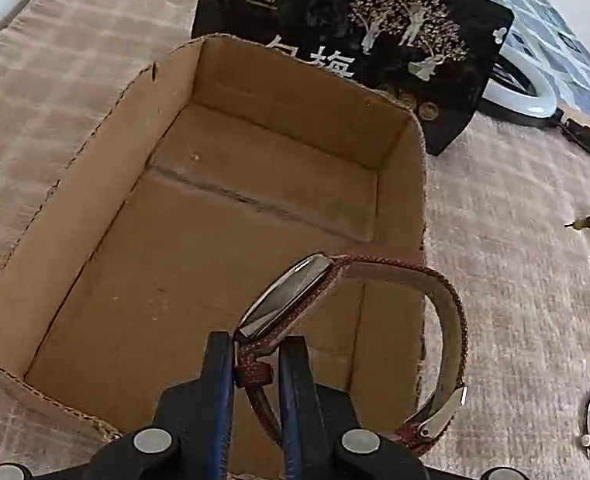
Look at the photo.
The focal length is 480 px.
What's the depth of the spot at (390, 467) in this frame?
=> Roughly 7.4 centimetres.
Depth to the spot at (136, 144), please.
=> Roughly 27.3 centimetres.
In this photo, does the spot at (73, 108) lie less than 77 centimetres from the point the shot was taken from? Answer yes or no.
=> Yes.
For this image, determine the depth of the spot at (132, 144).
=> Roughly 26.7 centimetres.
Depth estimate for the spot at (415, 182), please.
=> Roughly 28.6 centimetres.
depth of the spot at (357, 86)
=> Roughly 32.0 centimetres.
